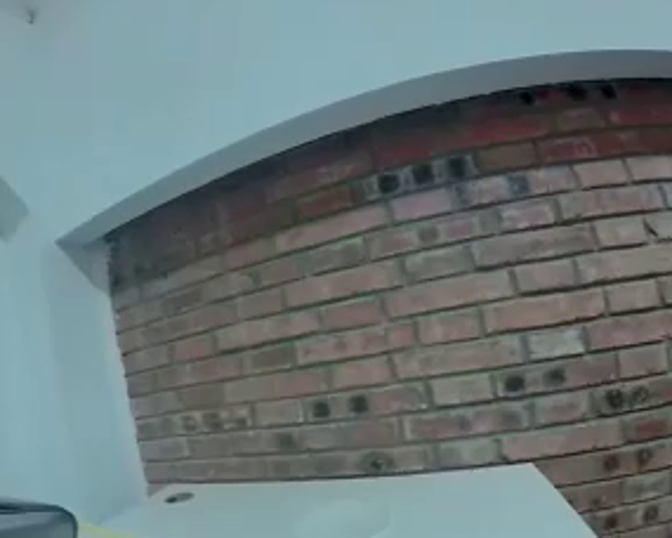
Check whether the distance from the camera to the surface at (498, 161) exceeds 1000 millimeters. No
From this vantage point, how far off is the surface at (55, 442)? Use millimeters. 582
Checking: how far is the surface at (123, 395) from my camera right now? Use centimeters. 77
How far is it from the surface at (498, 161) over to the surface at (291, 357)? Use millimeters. 561
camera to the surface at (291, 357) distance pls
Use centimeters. 71
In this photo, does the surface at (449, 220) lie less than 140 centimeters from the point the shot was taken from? Yes
